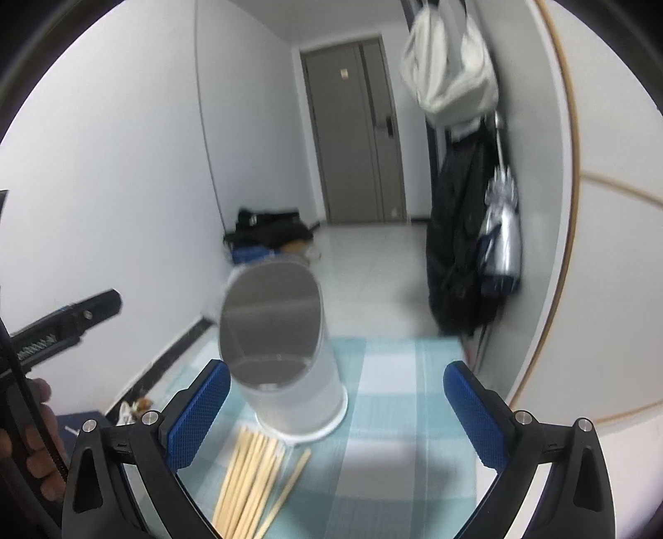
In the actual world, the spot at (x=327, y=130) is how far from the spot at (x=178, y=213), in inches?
Roughly 72.0 in in a straight line.

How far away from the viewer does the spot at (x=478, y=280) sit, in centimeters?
Approximately 44.3 cm.

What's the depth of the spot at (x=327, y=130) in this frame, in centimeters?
Around 222.2 cm.

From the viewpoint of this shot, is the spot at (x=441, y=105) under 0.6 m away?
yes

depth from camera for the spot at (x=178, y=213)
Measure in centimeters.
That's 104.4 cm.

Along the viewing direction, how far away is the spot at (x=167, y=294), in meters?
About 1.009 m from the camera.

